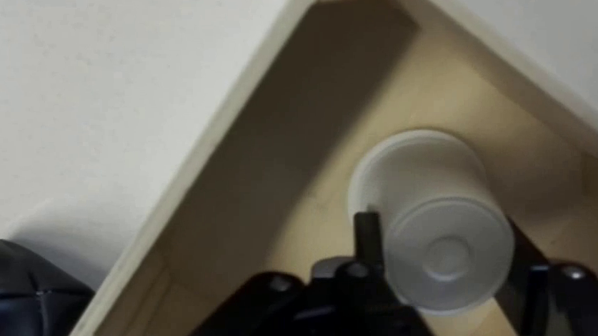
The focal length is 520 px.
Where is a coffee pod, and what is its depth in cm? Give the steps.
Pixel: (421, 168)
Edge pixels: (386, 139), (482, 303)
Apparent size = √((482 - 386)² + (303 - 139)²) = 190 px
Real size ≈ 6.4 cm
Depth = focal length · real size / apparent size = 520 · 6.4 / 190 = 17.5 cm
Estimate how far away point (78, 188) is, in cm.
18.1
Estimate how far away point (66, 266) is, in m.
0.191
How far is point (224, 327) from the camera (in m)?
0.104
